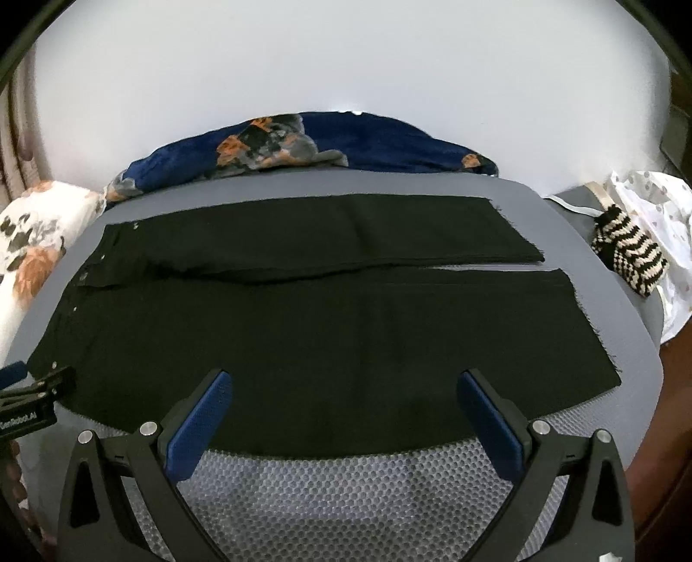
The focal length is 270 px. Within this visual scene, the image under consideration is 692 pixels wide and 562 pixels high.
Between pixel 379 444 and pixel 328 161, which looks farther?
pixel 328 161

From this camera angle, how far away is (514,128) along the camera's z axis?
1.646ft

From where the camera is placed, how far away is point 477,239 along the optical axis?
0.338m

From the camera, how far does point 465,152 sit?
0.512 meters

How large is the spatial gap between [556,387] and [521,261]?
0.624 ft

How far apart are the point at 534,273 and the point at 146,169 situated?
0.822 metres

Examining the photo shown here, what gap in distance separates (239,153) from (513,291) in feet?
1.845

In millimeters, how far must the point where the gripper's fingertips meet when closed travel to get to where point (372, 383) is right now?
81

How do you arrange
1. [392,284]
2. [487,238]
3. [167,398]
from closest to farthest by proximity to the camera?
[167,398] → [392,284] → [487,238]

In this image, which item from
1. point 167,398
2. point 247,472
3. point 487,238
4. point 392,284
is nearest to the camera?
point 247,472

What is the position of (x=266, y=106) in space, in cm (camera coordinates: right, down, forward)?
(-18.6, -43.8, 49.4)

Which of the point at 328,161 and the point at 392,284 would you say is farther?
the point at 328,161

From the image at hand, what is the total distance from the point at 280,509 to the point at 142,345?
212 millimetres

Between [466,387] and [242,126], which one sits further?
[242,126]

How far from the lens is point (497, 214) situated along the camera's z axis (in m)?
0.396

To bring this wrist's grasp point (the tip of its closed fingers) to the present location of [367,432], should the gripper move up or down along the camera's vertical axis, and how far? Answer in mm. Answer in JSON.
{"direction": "down", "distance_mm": 65}

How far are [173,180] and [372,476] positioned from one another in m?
0.687

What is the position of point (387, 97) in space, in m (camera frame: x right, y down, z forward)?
(0.099, -0.449, 0.485)

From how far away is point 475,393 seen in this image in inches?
3.40

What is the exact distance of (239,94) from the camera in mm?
467

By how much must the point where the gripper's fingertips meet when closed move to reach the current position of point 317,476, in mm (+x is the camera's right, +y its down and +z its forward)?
(-20, 90, 20)

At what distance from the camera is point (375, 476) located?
148 mm

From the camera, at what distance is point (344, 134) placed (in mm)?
472

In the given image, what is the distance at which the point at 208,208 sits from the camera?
1.359 feet

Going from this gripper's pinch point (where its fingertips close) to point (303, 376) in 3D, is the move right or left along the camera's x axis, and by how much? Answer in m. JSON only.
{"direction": "left", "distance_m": 0.034}

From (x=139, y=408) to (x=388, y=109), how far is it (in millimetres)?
694

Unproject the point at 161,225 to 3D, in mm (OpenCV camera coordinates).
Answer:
(-332, -120, 384)
